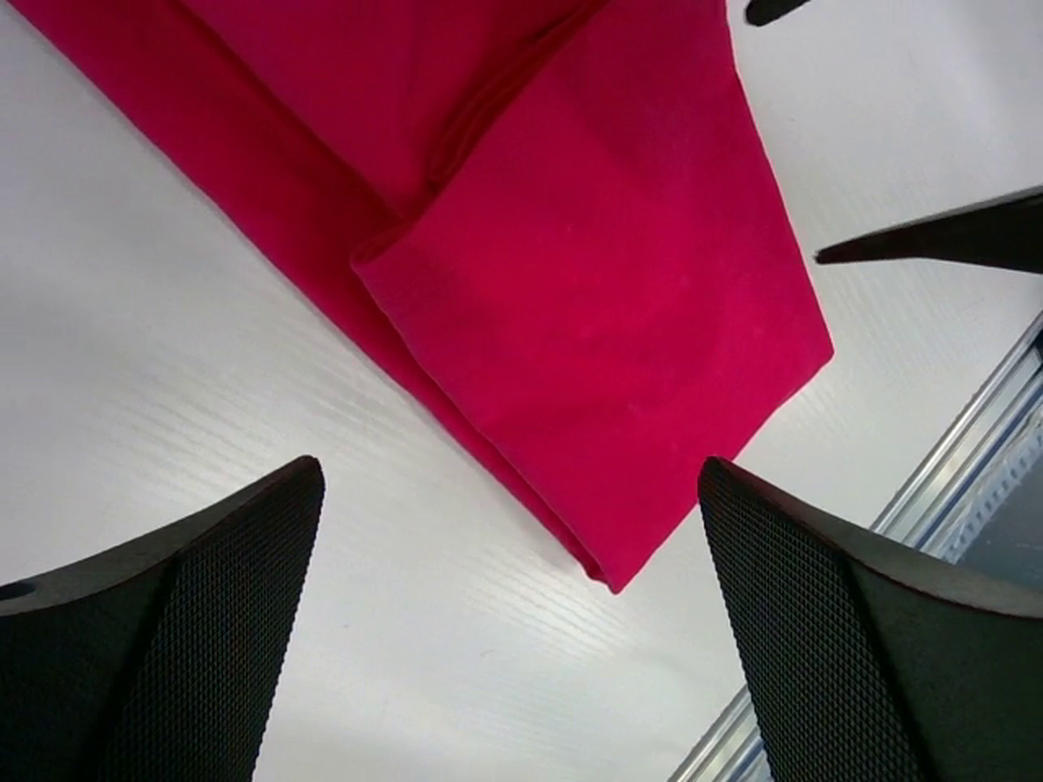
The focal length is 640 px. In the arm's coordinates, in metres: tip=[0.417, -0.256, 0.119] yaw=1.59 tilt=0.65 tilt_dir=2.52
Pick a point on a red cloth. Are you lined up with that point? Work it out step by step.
Red cloth: pixel (519, 194)
Spot straight below the gripper: (398, 356)
Error right in the picture ≈ 0.037 m
Error up in the picture ≈ 0.057 m
Picture right, in the arm's axes = (cos(yaw), sin(yaw)) = (cos(1.59), sin(1.59)) = (-0.019, 1.000)
Picture up, in the arm's axes = (-sin(yaw), cos(yaw)) = (-1.000, -0.019)
Move = error right × picture right + error up × picture up = 0.037 × (-0.019, 1.000) + 0.057 × (-1.000, -0.019) = (-0.058, 0.036) m
Goal = tip + move = (0.417, -0.256) + (-0.058, 0.036) = (0.359, -0.220) m
Distance to move = √((-0.058)² + 0.036²) = 0.068 m
Lined up (within 0.02 m)? 0.068 ≥ 0.02, so no
